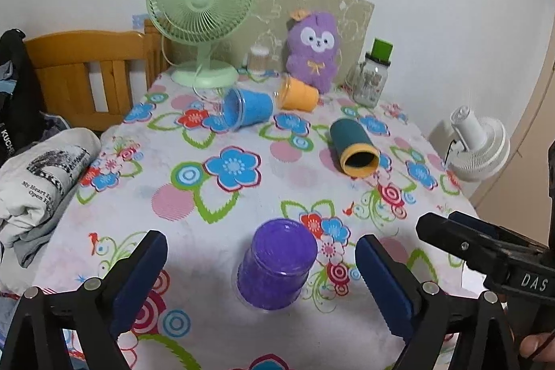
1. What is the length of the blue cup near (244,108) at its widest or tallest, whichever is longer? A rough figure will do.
From one end to the other, the blue cup near (244,108) is roughly 94 millimetres.
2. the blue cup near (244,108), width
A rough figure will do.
Measured across, the blue cup near (244,108) comes to 62 millimetres.
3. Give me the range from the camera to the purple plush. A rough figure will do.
The depth of the purple plush is 566 millimetres.
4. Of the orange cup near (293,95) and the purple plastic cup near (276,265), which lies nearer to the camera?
Comparing how far the orange cup near (293,95) and the purple plastic cup near (276,265) are from the camera, the nearer is the purple plastic cup.
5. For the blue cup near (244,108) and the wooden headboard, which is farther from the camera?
Between the blue cup near (244,108) and the wooden headboard, the greater distance from the camera belongs to the wooden headboard.
